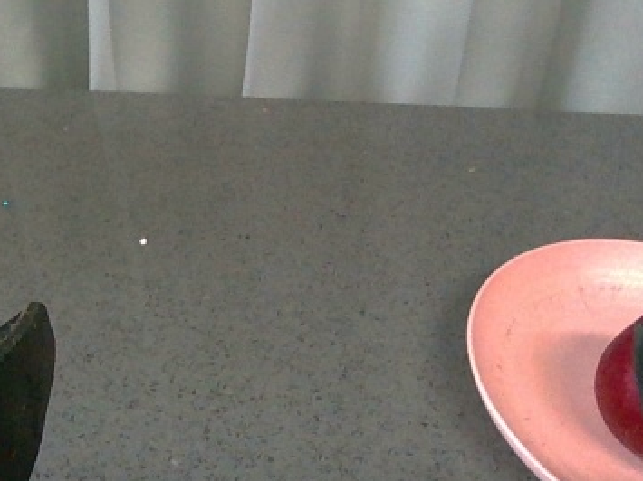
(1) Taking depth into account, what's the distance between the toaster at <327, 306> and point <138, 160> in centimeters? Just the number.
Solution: not in view
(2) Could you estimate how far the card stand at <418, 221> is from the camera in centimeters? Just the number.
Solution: not visible
(3) distance camera point <513, 28>
Give it in centimeters. Just the number.
Solution: 68.4
(4) What's the distance to point <506, 178> from the camera position in centimeters? Just the number.
Solution: 61.1
(5) I'd like the distance from the camera to the plate at <544, 355>. Give it in centimeters. Just the number.
Solution: 44.3
